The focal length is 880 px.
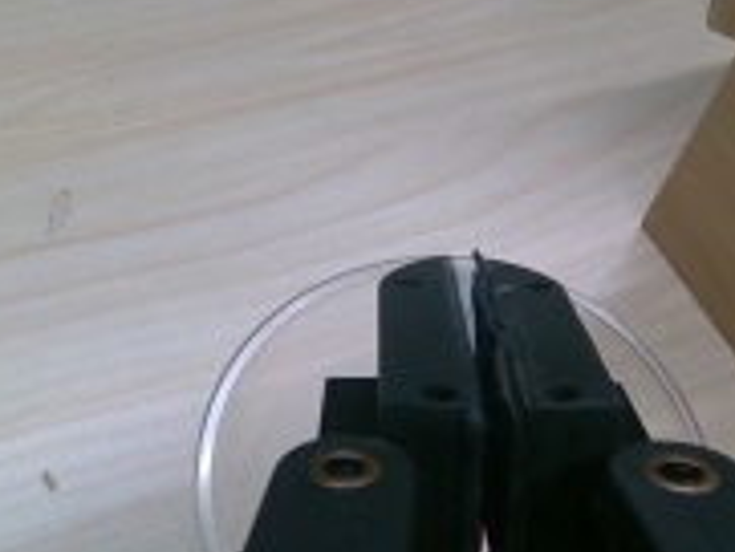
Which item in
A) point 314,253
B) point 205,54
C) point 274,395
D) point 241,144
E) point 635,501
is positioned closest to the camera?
point 635,501

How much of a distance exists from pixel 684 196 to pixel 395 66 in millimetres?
109

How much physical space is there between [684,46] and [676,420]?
0.515ft

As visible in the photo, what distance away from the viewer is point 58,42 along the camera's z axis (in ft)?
0.971

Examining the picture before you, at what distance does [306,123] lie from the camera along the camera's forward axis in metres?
0.284

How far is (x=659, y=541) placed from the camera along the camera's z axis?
6.5 centimetres

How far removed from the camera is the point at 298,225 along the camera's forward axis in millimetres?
260

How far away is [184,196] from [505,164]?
0.329 ft

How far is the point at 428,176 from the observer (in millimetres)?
275

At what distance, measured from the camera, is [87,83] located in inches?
11.27

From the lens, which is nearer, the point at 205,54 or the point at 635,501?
the point at 635,501

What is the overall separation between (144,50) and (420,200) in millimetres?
108

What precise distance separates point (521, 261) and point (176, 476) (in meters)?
0.115

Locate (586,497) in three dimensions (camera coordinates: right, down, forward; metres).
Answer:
(0.020, 0.020, 0.080)

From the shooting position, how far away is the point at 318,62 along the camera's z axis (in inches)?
11.84

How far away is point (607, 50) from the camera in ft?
1.044

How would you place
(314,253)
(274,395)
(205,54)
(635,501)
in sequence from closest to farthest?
(635,501)
(274,395)
(314,253)
(205,54)

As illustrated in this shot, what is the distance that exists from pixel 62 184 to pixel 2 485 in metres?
0.093

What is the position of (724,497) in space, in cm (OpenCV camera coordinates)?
(2.9, 1.8, 7.0)

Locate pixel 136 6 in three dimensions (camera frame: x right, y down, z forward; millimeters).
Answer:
(-80, -94, 310)

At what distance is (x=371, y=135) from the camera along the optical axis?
28.3 centimetres

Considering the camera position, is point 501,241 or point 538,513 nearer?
point 538,513
